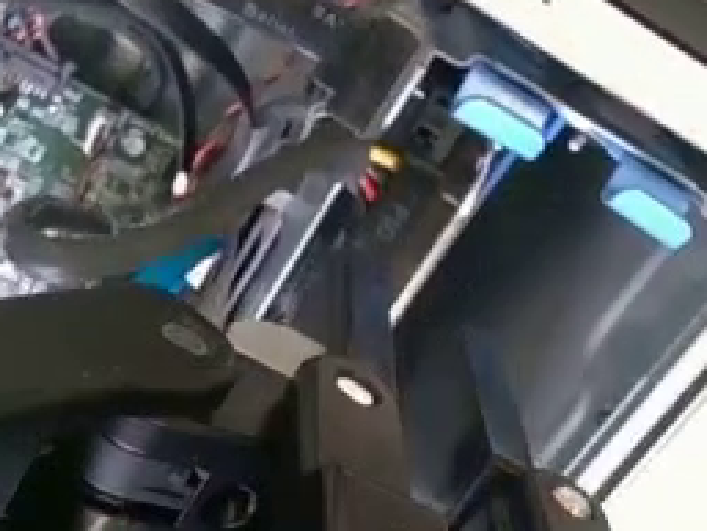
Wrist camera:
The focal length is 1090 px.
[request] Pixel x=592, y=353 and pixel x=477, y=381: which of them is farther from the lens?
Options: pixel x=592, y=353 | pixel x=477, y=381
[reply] pixel x=592, y=353
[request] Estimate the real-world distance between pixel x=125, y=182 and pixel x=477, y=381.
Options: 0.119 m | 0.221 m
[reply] 0.221 m
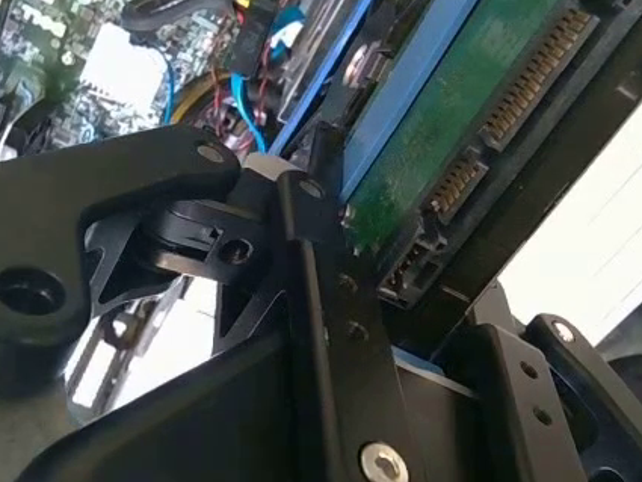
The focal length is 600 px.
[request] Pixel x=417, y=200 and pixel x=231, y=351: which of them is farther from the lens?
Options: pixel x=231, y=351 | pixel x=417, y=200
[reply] pixel x=417, y=200
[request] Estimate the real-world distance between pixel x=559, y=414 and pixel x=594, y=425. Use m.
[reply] 0.018 m
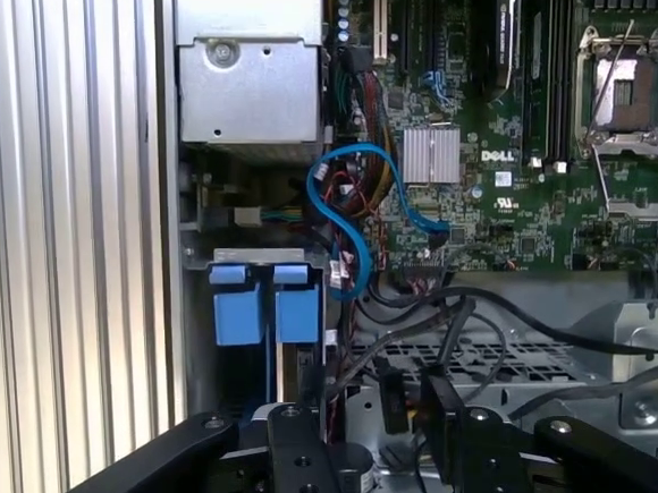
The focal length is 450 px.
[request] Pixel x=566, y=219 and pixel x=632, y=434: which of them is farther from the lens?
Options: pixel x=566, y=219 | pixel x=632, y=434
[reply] pixel x=566, y=219
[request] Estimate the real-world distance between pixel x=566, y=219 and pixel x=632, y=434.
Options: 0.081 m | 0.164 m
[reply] 0.164 m
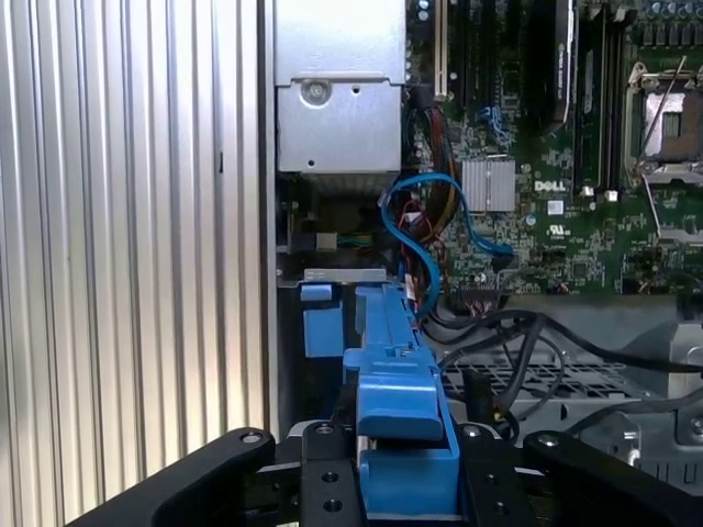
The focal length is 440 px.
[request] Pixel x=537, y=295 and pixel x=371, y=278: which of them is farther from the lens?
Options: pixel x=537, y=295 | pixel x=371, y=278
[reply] pixel x=537, y=295
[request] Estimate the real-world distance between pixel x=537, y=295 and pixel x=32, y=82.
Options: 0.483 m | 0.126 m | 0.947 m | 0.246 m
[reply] 0.483 m
